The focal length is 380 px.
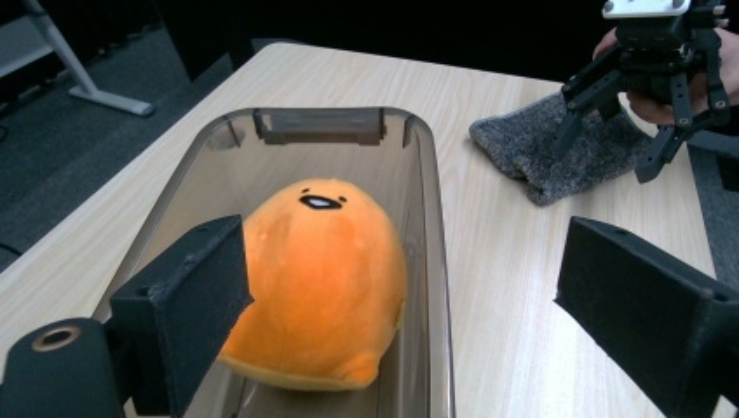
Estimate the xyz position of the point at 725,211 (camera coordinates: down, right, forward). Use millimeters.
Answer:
(7, 1116, 1177)

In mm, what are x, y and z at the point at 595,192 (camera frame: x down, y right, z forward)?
(-17, 229, 382)

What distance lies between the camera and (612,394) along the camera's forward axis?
260 millimetres

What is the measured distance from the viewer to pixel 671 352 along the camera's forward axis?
0.222 ft

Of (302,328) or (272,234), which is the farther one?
(272,234)

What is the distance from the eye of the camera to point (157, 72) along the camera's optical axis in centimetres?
196.6

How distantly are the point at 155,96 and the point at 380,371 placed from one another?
1960mm

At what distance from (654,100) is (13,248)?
1.708 metres

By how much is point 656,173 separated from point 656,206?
0.350ft

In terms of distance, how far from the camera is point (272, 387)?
273 mm

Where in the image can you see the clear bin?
(431, 262)

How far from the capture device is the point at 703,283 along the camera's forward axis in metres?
0.064

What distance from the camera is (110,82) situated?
1.919 metres

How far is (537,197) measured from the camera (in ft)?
1.213

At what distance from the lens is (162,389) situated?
6.4cm

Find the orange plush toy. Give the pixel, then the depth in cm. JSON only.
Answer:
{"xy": [318, 281], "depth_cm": 21.1}

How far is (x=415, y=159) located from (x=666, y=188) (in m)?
0.299

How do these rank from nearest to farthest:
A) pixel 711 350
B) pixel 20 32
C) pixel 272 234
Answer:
pixel 711 350 → pixel 272 234 → pixel 20 32

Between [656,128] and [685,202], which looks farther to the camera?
[656,128]
